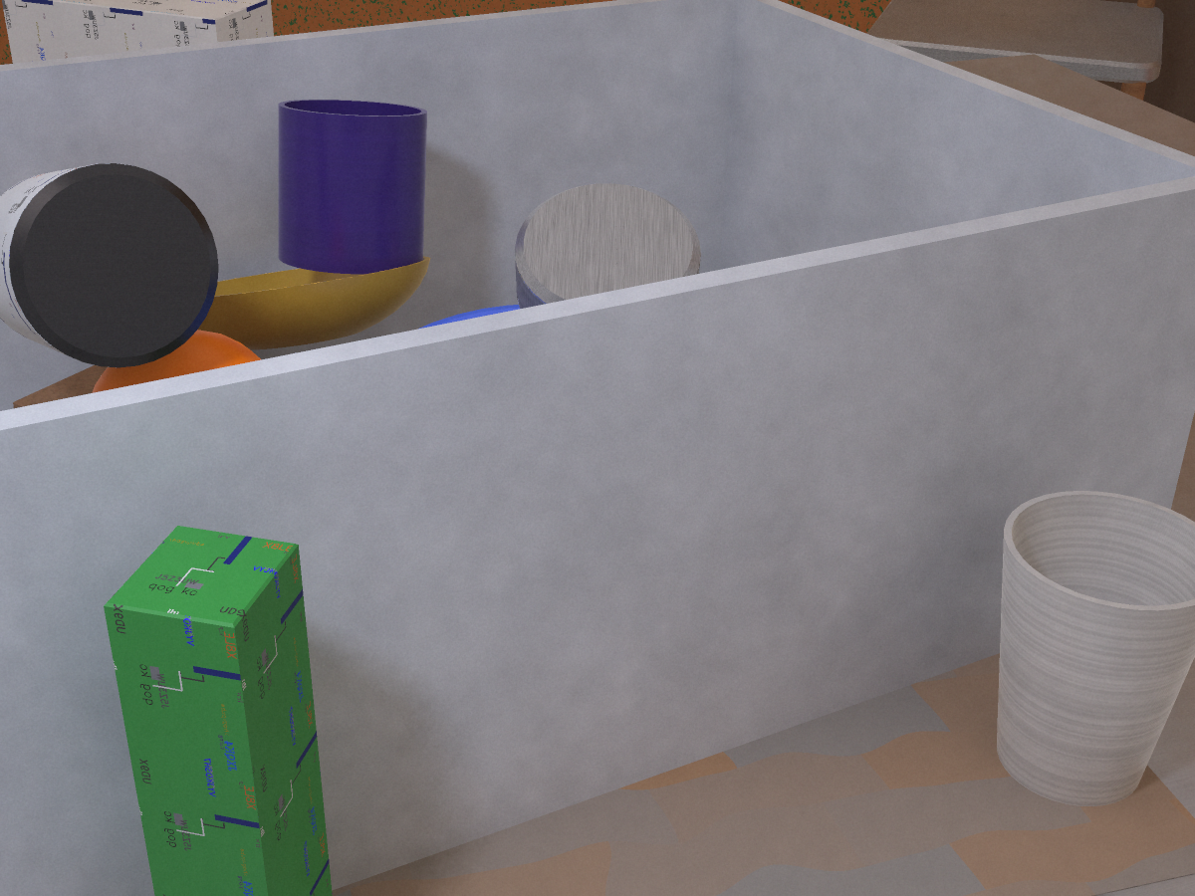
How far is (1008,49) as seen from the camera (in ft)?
7.359

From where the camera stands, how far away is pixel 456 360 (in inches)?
19.25

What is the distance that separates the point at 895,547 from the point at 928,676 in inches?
3.37

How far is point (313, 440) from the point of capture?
0.477m

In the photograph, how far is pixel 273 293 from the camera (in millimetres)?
714

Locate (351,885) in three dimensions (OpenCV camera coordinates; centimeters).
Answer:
(-9.4, 16.7, 57.1)

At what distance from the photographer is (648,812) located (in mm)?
608

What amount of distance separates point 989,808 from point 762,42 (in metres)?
0.504

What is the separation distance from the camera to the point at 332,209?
736mm

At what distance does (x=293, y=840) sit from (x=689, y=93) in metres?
0.612

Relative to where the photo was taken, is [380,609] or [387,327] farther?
[387,327]

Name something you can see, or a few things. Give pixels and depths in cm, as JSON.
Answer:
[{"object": "cup", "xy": [1090, 651], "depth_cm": 56.9}, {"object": "bowl", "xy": [308, 305], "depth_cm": 72.2}]

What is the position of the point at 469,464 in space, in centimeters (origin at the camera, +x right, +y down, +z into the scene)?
(-4.4, 0.6, 51.0)

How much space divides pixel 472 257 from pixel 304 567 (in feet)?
1.499

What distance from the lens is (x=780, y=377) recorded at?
0.561 metres

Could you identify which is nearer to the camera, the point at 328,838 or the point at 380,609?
the point at 380,609

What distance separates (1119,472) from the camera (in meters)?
0.688

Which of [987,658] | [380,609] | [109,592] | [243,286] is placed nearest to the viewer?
[109,592]
